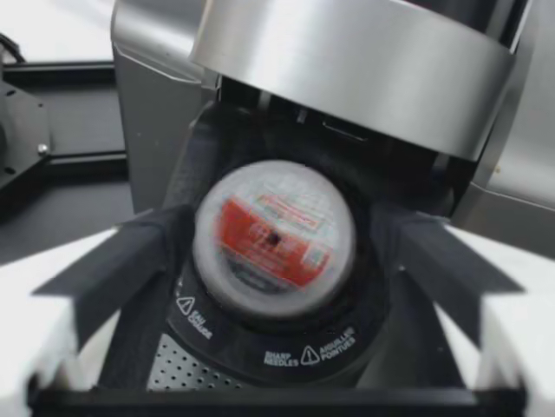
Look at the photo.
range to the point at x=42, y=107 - 23.5 inches
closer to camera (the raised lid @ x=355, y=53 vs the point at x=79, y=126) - The raised lid @ x=355, y=53
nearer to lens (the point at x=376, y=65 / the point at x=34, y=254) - The point at x=376, y=65
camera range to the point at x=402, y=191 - 7.3 inches
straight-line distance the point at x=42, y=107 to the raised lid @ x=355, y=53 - 21.1 inches
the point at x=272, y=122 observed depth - 7.7 inches
